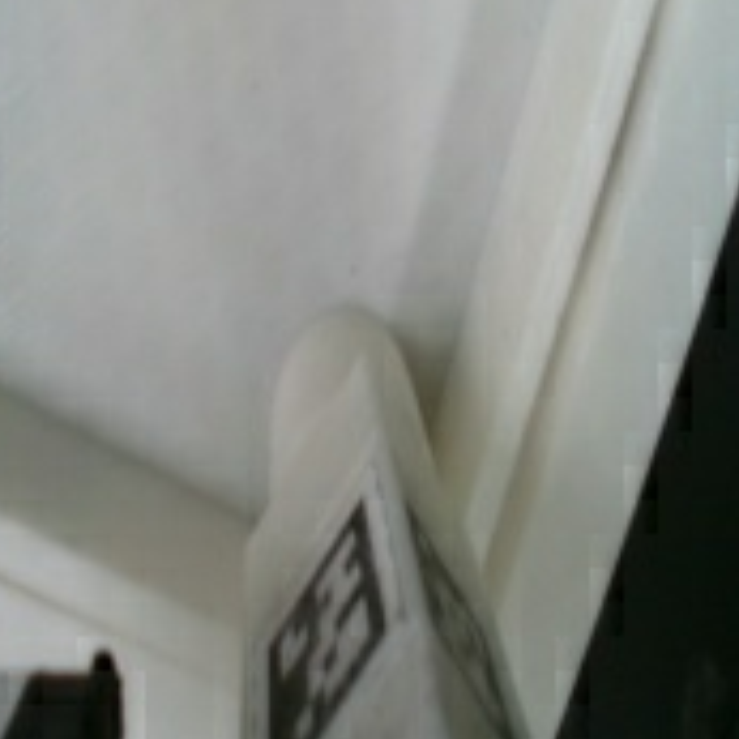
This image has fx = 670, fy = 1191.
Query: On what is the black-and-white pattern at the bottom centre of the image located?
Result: On a pale, angular object.
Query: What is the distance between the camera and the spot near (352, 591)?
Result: 97 mm
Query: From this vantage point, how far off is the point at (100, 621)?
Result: 125 mm
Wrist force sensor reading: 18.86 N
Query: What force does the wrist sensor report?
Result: 18.86 N
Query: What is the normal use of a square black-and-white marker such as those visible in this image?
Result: Such a marker is normally used to let a camera identify an object and track its position.
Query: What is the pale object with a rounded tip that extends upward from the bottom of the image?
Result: It appears to be a finger of the gripper, with printed markers on its faces.
